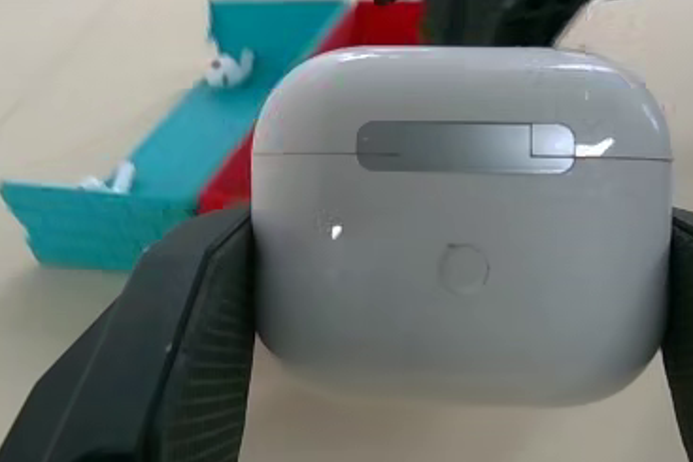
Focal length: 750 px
Does the case at pixel [463, 227] measure less than 5in from side to side? Reply YES or NO.
YES

